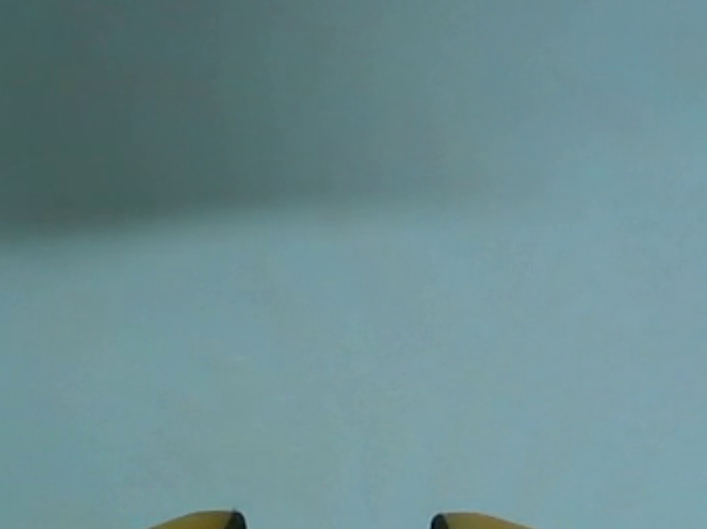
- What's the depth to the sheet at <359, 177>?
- 143mm
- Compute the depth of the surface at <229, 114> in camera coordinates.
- 135mm
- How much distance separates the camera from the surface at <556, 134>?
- 148mm
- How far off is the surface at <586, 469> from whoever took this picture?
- 171mm
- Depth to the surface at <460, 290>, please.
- 153mm
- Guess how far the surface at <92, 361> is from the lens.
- 143mm
